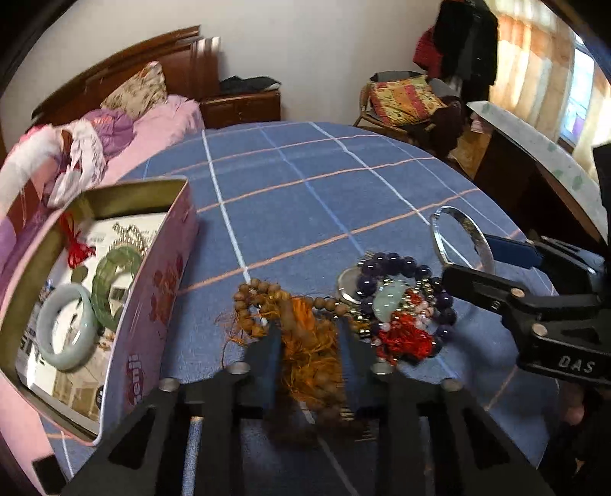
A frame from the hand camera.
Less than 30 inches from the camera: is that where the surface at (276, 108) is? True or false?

False

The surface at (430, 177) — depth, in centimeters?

About 27.5 centimeters.

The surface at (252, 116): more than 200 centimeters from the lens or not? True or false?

False

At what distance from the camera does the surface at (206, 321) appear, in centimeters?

Close to 14.2 centimeters.

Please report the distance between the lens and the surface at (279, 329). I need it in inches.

4.1 inches.

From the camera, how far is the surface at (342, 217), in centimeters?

I'd say 21.4 centimeters.

